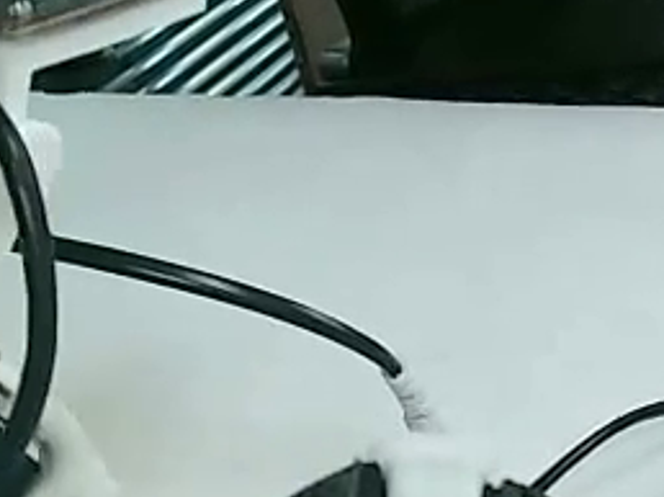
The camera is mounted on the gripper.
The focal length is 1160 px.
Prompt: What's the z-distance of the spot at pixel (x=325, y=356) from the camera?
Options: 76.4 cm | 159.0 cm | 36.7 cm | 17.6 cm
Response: 36.7 cm

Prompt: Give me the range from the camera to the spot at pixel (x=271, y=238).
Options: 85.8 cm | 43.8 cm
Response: 43.8 cm

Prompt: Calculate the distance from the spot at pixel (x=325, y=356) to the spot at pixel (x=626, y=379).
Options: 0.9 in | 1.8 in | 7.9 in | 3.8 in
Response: 3.8 in

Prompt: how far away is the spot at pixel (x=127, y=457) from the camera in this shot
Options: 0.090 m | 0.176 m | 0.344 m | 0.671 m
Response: 0.344 m

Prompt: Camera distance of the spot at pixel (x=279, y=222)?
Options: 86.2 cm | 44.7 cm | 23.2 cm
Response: 44.7 cm

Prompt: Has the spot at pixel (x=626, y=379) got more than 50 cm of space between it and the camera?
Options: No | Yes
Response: No

